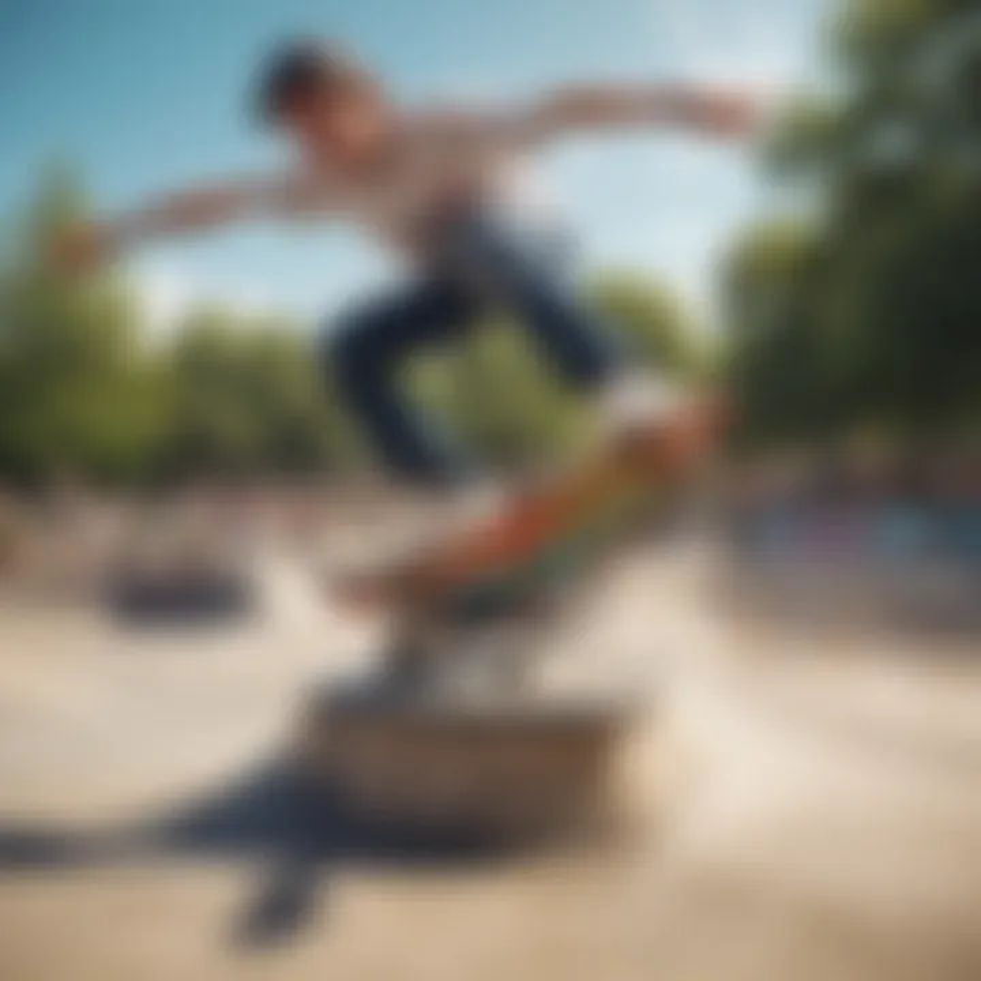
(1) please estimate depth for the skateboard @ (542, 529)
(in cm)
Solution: approximately 358.9 cm
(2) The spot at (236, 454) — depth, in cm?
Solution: approximately 353.9 cm
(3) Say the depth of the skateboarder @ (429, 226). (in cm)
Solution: approximately 359.9 cm
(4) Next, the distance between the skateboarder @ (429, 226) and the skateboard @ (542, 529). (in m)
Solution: approximately 0.627 m
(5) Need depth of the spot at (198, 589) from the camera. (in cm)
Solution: approximately 364.8 cm
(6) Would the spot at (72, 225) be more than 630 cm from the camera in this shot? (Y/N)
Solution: N
